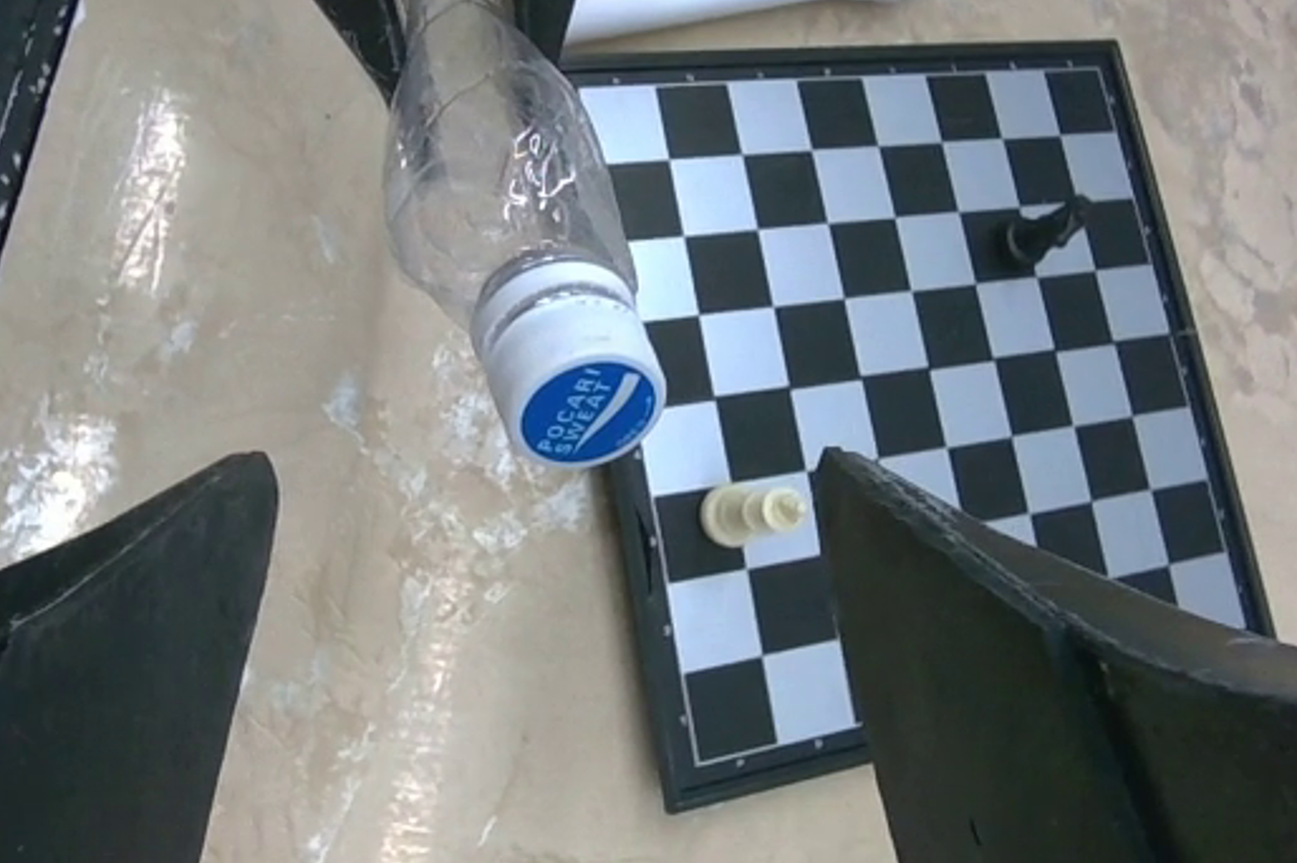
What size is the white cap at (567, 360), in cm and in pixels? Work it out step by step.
True span ≈ 3.7 cm
Edge pixels: (532, 266), (606, 460)
Apparent span = √((606 − 532)² + (460 − 266)²) = 208 px
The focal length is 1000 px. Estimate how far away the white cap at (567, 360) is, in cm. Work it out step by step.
Distance = focal length × true span ÷ apparent span = 1000 × 3.7 ÷ 208 = 17.8 cm
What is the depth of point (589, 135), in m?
0.213
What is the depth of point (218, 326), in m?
0.396
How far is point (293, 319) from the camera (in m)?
0.403
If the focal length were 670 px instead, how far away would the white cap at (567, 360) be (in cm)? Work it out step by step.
Distance = focal length × true span ÷ apparent span = 670 × 3.7 ÷ 208 = 11.9 cm
